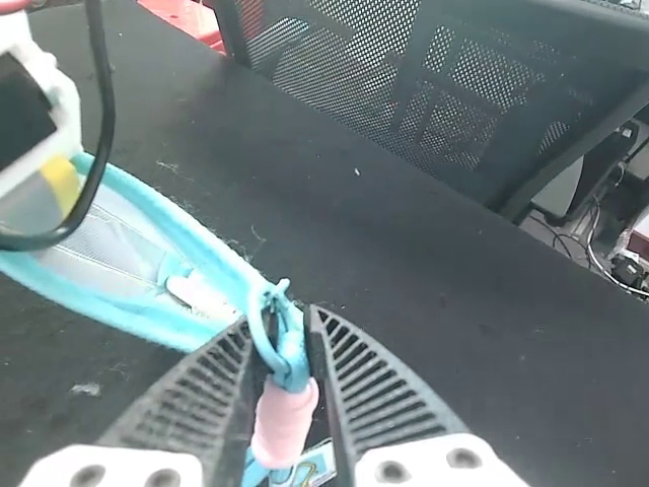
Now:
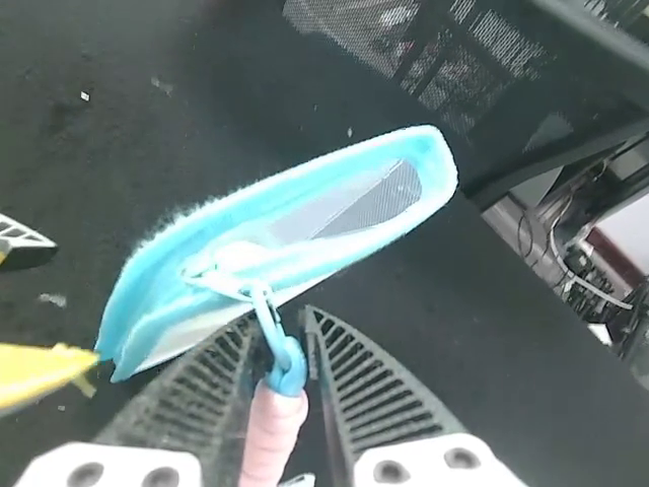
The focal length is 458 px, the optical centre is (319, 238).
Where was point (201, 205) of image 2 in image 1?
hidden
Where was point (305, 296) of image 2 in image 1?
hidden
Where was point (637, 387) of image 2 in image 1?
out of view
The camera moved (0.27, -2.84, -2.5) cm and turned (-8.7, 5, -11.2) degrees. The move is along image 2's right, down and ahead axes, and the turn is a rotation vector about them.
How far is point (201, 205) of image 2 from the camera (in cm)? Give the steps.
In image 1: hidden, so can't triangulate
Estimated depth ≈ 36.6 cm
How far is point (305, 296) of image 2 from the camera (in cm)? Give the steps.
In image 1: hidden, so can't triangulate
Estimated depth ≈ 35.9 cm
